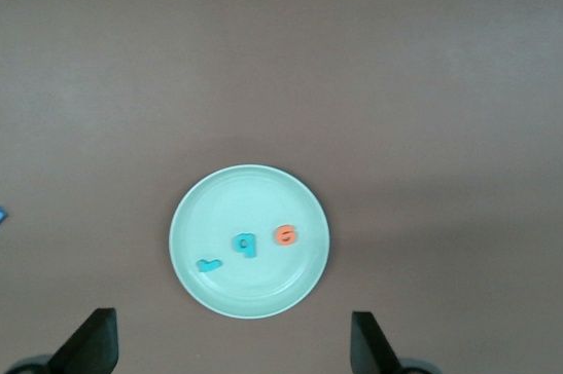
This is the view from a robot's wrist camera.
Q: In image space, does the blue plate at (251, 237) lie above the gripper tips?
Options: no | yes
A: yes
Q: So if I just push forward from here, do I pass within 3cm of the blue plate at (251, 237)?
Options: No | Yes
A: No
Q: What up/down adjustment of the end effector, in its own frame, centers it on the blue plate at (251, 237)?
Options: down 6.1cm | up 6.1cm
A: down 6.1cm
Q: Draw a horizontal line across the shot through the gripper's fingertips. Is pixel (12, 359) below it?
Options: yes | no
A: yes
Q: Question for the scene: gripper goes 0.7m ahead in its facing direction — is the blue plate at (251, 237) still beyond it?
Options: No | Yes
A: No
